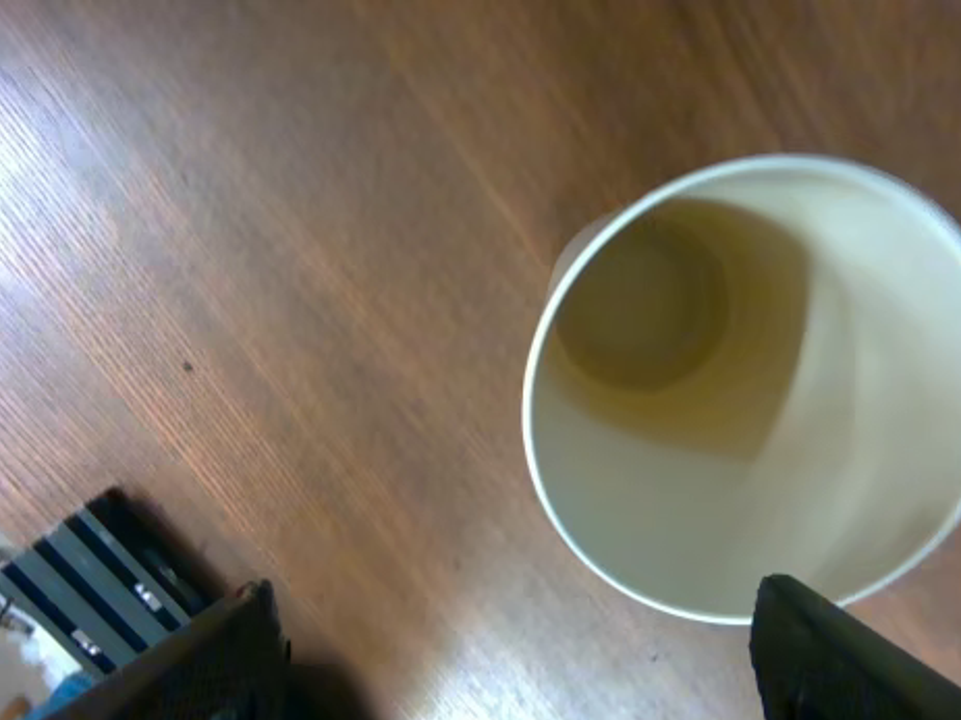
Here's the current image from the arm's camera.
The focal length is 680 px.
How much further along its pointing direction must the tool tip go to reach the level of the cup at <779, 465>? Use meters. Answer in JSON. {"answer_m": 0.079}
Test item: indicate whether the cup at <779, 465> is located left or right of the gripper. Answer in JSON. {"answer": "right"}
